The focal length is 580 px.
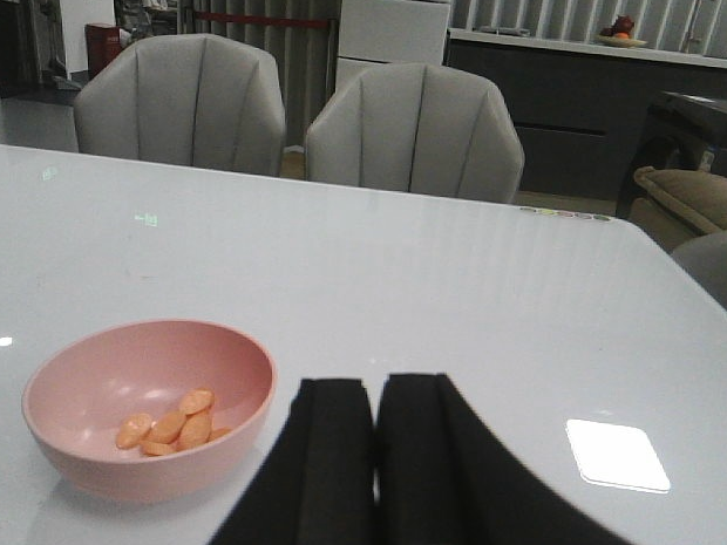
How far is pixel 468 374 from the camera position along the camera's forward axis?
49.0 centimetres

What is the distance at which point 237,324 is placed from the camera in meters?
0.521

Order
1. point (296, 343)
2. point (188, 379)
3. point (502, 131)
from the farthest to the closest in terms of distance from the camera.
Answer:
point (502, 131) → point (296, 343) → point (188, 379)

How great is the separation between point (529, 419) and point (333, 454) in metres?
0.379

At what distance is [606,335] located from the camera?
0.580 metres

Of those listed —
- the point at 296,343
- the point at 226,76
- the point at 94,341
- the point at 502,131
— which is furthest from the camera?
the point at 226,76

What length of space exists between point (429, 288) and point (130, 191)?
1.492 feet

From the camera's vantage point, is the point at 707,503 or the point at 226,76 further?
the point at 226,76

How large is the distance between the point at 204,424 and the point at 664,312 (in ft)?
1.677

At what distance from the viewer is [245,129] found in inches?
54.01

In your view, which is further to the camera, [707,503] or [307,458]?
[707,503]

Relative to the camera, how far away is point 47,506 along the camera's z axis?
32.6 cm

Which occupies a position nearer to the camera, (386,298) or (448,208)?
(386,298)

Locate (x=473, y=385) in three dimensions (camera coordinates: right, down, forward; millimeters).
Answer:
(90, 92, 477)

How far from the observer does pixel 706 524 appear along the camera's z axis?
36.9 centimetres

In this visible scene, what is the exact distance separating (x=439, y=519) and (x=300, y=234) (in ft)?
2.147

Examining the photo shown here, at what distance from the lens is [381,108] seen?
135.4cm

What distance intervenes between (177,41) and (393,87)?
1.761 feet

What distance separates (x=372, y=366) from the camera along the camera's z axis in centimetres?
48.5

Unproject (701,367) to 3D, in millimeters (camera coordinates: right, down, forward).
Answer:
(315, 88, 547)

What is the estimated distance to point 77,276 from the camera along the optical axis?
571 mm

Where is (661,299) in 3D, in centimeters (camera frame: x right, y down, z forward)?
(34.4, 3.1, 67.4)
